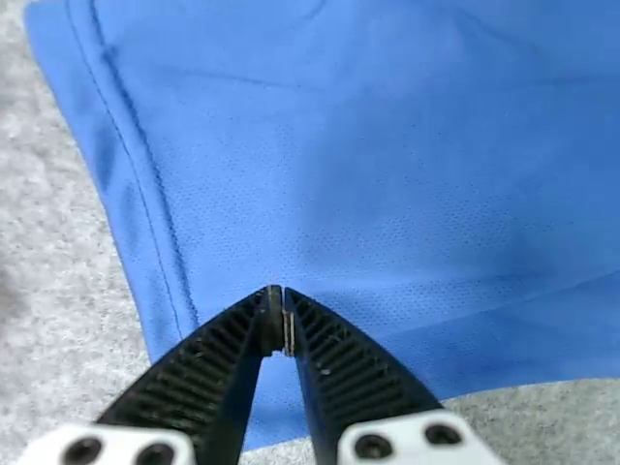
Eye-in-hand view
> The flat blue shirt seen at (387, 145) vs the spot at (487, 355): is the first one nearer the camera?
Yes
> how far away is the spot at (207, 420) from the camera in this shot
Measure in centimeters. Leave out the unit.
8.0
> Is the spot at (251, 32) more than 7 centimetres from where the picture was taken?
Yes
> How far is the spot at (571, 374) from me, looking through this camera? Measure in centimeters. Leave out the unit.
17.0
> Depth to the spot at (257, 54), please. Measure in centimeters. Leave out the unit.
13.2
